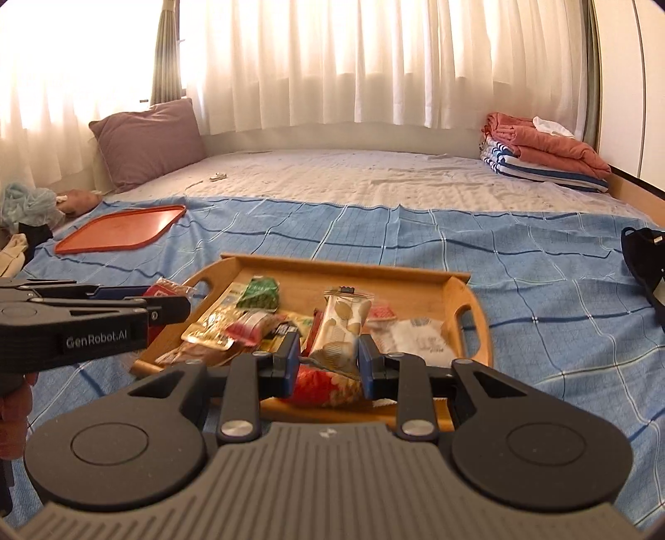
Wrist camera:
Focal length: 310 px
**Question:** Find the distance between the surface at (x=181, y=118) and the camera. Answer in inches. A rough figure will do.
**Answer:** Seen from the camera, the surface at (x=181, y=118) lies at a depth of 55 in.

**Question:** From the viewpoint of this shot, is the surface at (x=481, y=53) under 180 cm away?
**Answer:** yes

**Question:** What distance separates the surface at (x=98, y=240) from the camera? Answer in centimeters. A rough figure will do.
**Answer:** The surface at (x=98, y=240) is at a depth of 62 cm.

